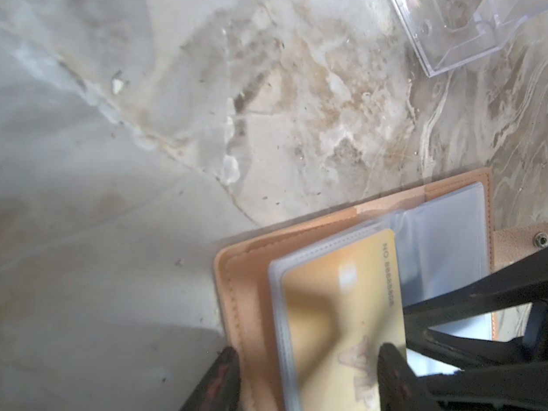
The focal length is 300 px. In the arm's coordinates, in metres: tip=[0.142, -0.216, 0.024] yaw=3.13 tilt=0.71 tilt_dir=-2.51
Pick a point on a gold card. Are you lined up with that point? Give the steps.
Gold card: at (342, 291)
Going straight down, the gripper lands at: (296, 359)
Error right in the picture: about 0.019 m
Error up in the picture: about 0.018 m
Picture right, in the arm's axes = (cos(yaw), sin(yaw)) = (cos(3.13), sin(3.13)) = (-1.000, 0.012)
Picture up, in the arm's axes = (-sin(yaw), cos(yaw)) = (-0.012, -1.000)
Move = error right * picture right + error up * picture up = 0.019 * (-1.000, 0.012) + 0.018 * (-0.012, -1.000) = (-0.019, -0.018) m
New position = tip + move = (0.142, -0.216) + (-0.019, -0.018) = (0.123, -0.234) m
Distance to move = sqrt((-0.019)^2 + (-0.018)^2) = 0.026 m
Lined up (within 0.02 m)? 0.026 >= 0.02, so no
